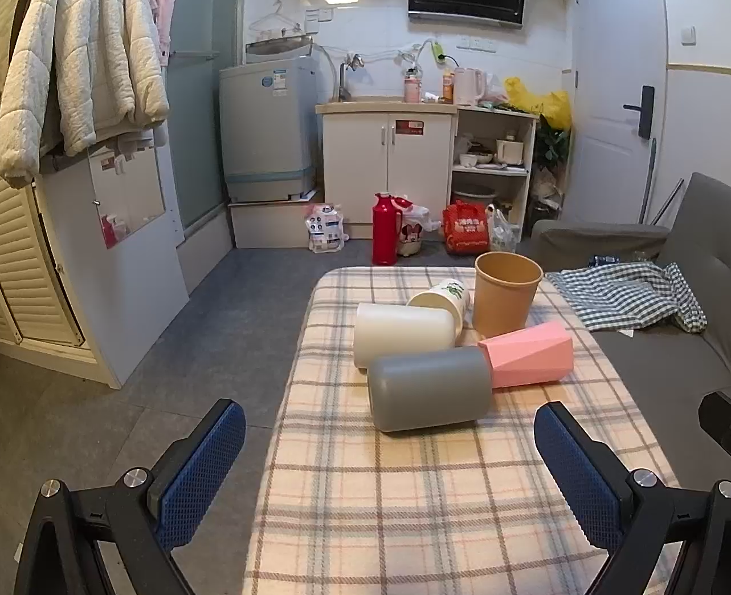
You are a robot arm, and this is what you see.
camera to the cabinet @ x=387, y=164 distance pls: From where the picture was taken, the cabinet @ x=387, y=164 is about 1.82 m away.
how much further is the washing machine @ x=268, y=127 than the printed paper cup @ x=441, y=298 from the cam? Compared with the printed paper cup @ x=441, y=298, the washing machine @ x=268, y=127 is farther from the lens by 1.26 m.
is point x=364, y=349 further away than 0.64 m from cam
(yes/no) No
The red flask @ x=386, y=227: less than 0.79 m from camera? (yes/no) No
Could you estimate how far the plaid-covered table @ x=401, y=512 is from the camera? From the viewpoint of this photo, the plaid-covered table @ x=401, y=512 is 0.24 m away.
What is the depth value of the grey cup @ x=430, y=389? The photo places the grey cup @ x=430, y=389 at a depth of 0.28 m.
